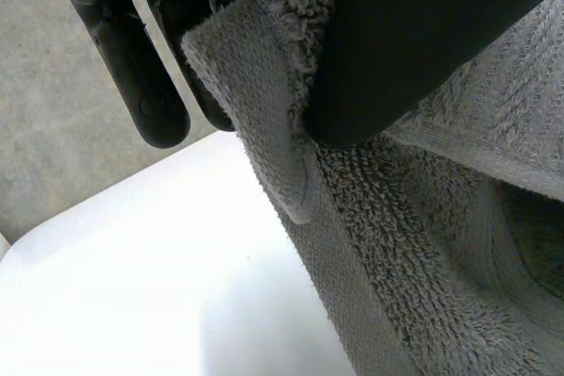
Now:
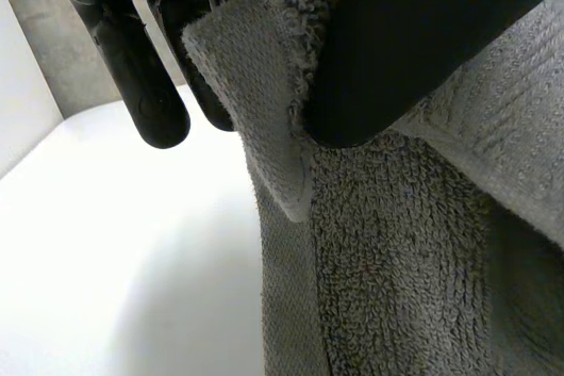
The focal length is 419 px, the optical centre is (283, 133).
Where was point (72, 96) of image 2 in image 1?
[15, 221]
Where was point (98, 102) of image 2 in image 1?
[43, 219]
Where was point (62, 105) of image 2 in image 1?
[6, 233]
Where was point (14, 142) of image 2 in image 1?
out of view
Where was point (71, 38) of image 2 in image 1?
[3, 169]
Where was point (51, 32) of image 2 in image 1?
out of view
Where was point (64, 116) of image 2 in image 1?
[10, 242]
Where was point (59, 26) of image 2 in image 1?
out of view
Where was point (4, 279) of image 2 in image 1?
out of view
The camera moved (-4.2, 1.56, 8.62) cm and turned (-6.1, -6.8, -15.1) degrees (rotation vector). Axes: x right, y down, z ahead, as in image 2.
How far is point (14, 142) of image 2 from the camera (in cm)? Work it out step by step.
Match in image 1: out of view, so can't triangulate
Depth ≈ 46.6 cm
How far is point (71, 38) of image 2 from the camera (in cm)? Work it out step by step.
Match in image 1: (3, 169)
Lens distortion: small
Without the rotation = (3, 169) rotated by (6.1, 6.8, 15.1) degrees = (74, 61)
Disparity in y = 61 - 38 = 23 px
Pixels from centre = 61 - 133 = -72 px
Depth = (focal length * move down - pixels from centre * move ahead) / disparity = (419 * 1.56 - (-72) * 8.62) / 23 = (653.64 - (-620.64)) / 23 = 1274.28 / 23 = 55.4 cm
